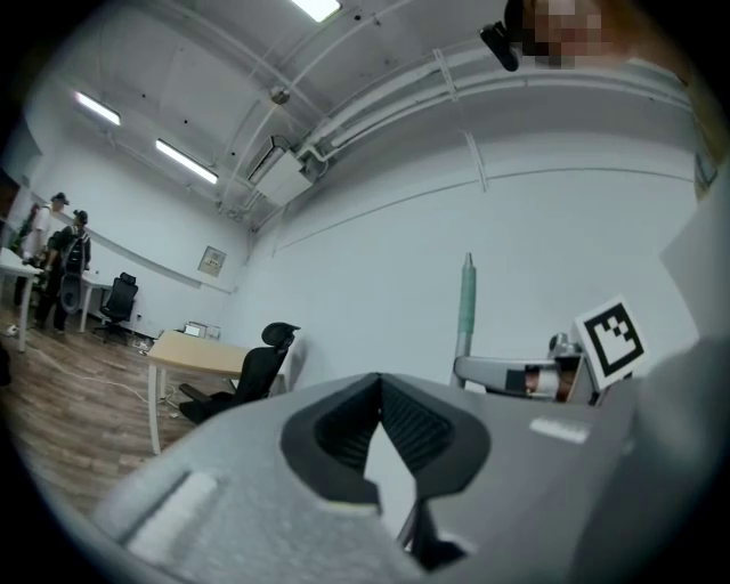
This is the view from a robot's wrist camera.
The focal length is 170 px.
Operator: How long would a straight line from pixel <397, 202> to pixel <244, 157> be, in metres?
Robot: Approx. 2.511 metres.
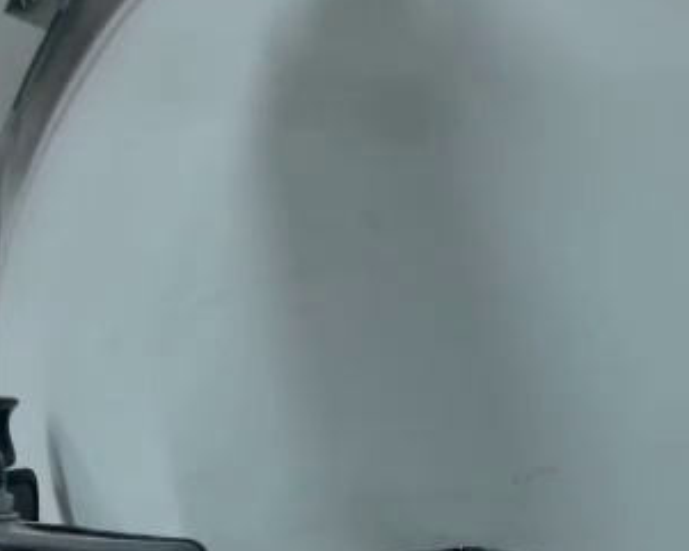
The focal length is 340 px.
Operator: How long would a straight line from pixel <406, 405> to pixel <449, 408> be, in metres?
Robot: Approx. 0.028 metres.
